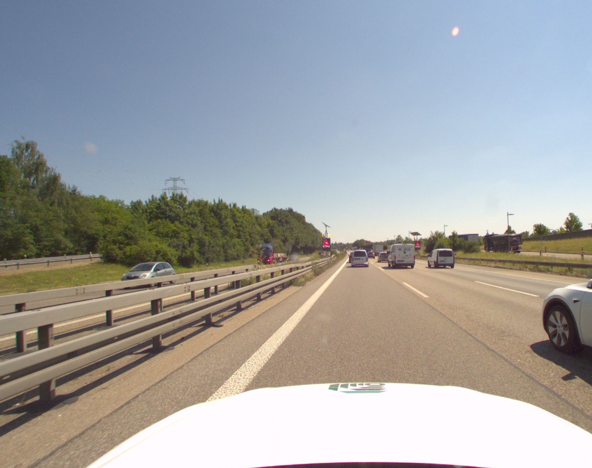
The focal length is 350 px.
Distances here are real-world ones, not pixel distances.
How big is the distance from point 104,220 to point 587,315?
8345 centimetres

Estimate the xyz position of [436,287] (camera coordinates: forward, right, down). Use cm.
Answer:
(1386, 597, 223)

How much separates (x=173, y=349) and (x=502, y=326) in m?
6.03

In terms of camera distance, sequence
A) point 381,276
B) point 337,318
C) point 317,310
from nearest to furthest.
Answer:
point 337,318 < point 317,310 < point 381,276

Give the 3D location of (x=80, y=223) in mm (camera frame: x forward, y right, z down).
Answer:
(66028, -35569, -1516)

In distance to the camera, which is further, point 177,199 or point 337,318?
point 177,199

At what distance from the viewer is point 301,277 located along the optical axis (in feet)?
58.4

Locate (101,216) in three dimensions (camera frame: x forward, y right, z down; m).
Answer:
(77.00, -37.64, -3.20)

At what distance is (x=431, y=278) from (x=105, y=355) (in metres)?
16.7

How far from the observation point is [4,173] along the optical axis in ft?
175

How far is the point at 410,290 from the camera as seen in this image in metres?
13.3

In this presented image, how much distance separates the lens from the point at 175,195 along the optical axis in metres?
68.2

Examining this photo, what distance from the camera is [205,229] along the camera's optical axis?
227ft

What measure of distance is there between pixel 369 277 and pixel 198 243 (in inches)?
1843

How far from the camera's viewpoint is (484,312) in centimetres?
790

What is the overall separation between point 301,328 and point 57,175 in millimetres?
66785

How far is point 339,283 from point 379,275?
6365 mm

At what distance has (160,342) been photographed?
6.04m

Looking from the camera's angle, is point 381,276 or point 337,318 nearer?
point 337,318

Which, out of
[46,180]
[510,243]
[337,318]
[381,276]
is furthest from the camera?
[46,180]

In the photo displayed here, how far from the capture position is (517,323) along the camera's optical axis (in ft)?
21.4

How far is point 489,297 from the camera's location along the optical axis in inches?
408

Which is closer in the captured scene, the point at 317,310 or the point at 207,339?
the point at 207,339
